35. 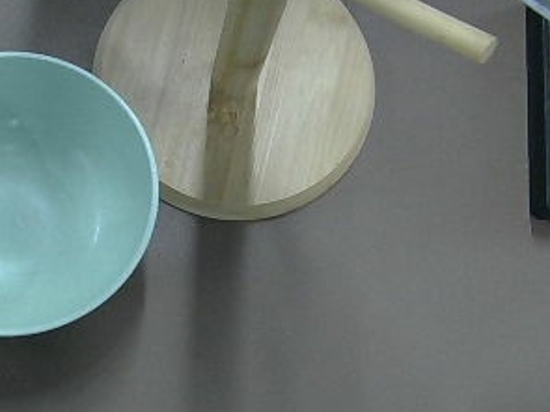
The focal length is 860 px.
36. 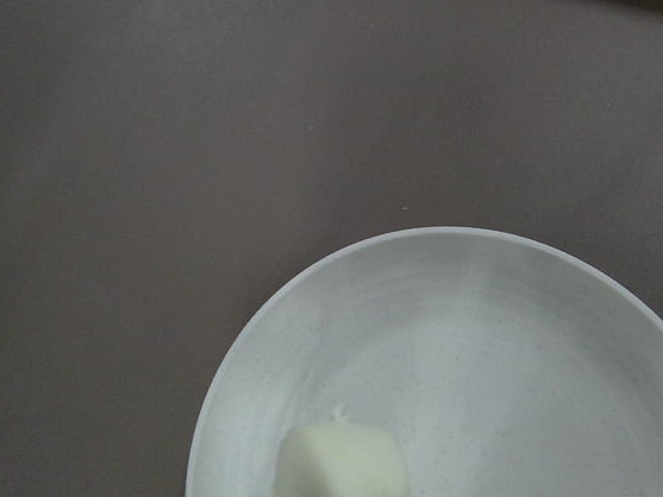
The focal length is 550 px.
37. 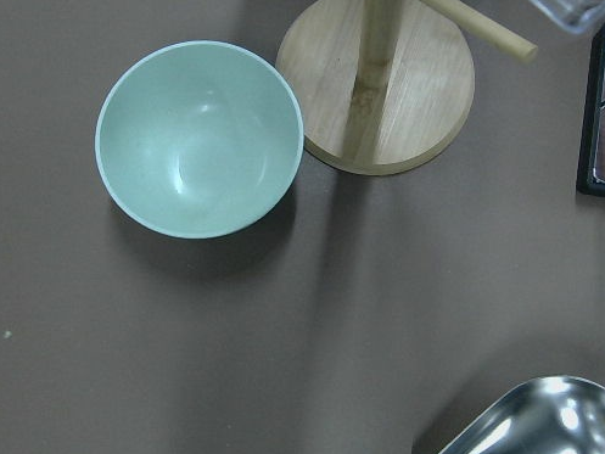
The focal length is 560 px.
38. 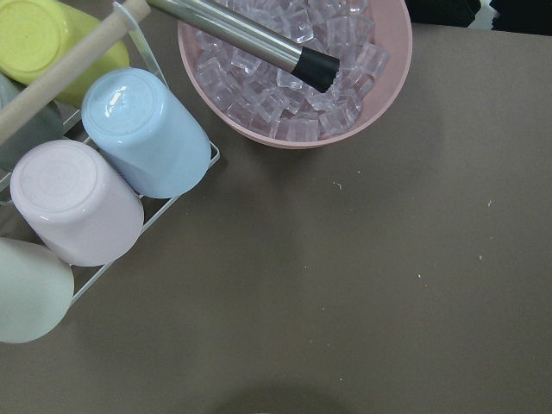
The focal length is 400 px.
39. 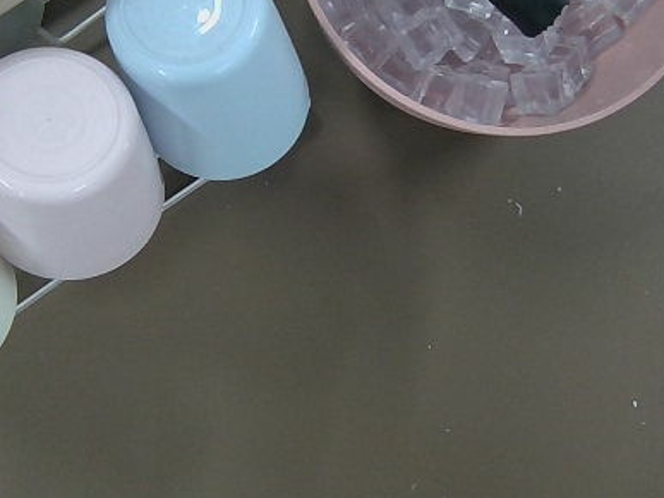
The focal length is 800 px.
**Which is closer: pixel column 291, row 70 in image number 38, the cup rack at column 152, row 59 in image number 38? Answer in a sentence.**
Of the two, pixel column 291, row 70 in image number 38 and the cup rack at column 152, row 59 in image number 38, the one nearest the camera is the cup rack at column 152, row 59 in image number 38.

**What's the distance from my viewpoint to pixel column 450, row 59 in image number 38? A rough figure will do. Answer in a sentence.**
The z-distance from the camera to pixel column 450, row 59 in image number 38 is 18 inches.

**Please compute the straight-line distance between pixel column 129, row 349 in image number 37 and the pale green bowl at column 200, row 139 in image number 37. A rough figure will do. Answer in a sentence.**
The actual distance between pixel column 129, row 349 in image number 37 and the pale green bowl at column 200, row 139 in image number 37 is close to 6 inches.

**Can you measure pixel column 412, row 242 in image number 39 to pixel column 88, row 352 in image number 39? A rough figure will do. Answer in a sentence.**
The distance separating pixel column 412, row 242 in image number 39 and pixel column 88, row 352 in image number 39 is roughly 7 inches.

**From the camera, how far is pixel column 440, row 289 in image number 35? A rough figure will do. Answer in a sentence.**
From where the picture was taken, pixel column 440, row 289 in image number 35 is about 18 inches away.

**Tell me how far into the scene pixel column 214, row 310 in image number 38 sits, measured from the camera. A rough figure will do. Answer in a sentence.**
Along the camera's viewing axis, pixel column 214, row 310 in image number 38 is 16 inches out.

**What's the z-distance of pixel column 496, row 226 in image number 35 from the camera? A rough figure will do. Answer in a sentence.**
The range from the camera to pixel column 496, row 226 in image number 35 is 19 inches.

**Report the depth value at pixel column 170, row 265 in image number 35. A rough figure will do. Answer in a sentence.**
Pixel column 170, row 265 in image number 35 is at a depth of 17 inches.

